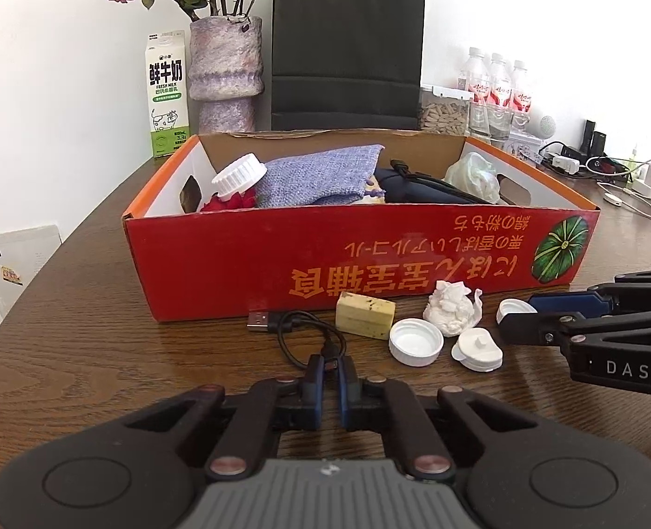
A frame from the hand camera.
(1) Please report the distance between the lens and the point at (159, 98). Give it in cm.
Solution: ~51 cm.
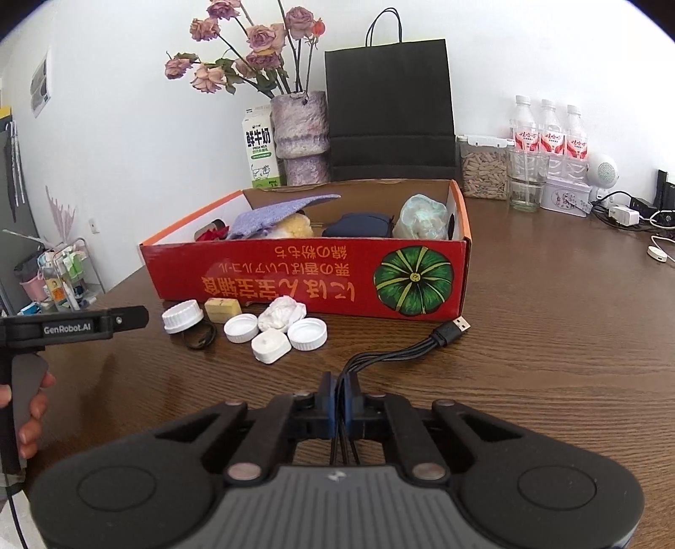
(2) Please report the distance between the lens and the point at (368, 405). Give it in cm.
Solution: ~10 cm.
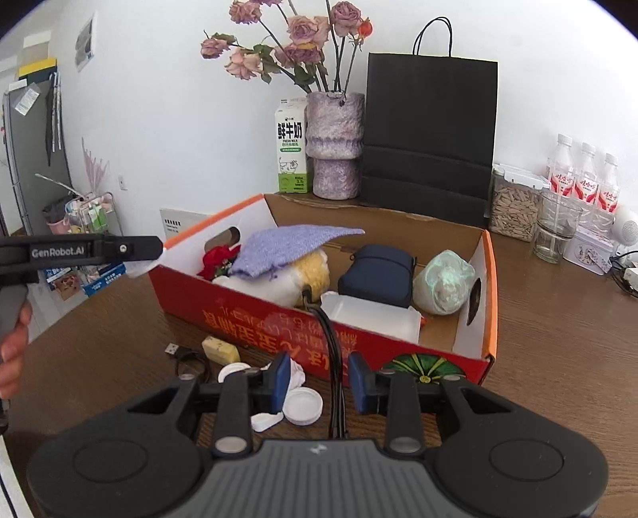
(3) Please report the distance between the lens and the point at (430, 273). Give it in cm.
Solution: ~27 cm.
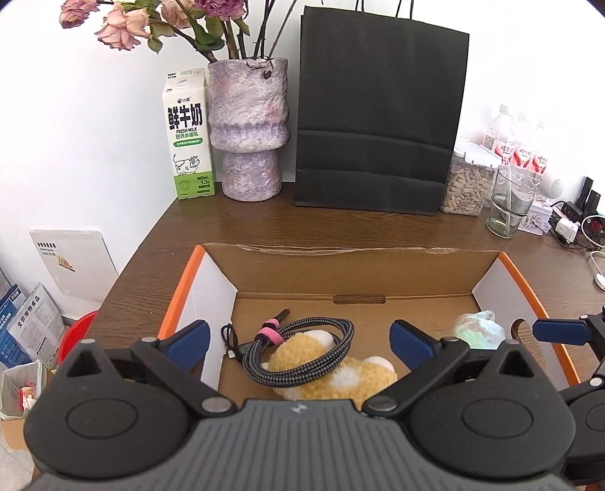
(4) Please report the distance between the lens and the point at (484, 445). Give it in cm.
Solution: ~4 cm.
